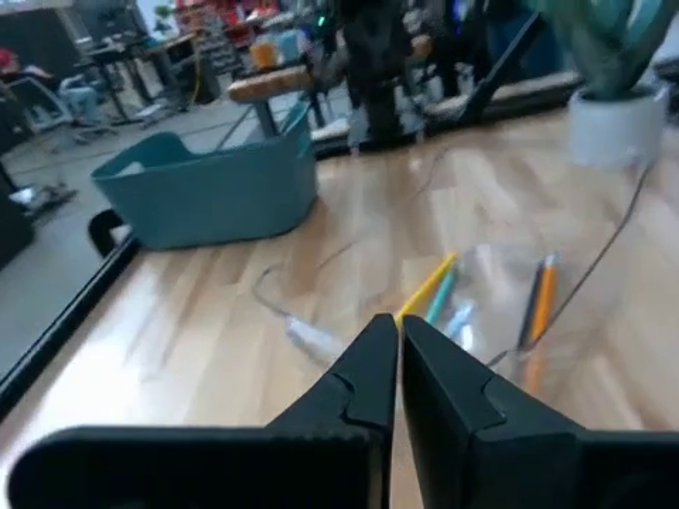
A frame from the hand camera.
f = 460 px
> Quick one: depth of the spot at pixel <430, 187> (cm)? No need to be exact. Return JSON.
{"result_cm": 60}
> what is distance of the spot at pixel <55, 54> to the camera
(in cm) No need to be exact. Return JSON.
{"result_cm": 468}
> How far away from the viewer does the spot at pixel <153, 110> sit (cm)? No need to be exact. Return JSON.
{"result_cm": 537}
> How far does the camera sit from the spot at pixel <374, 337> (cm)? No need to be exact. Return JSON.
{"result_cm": 9}
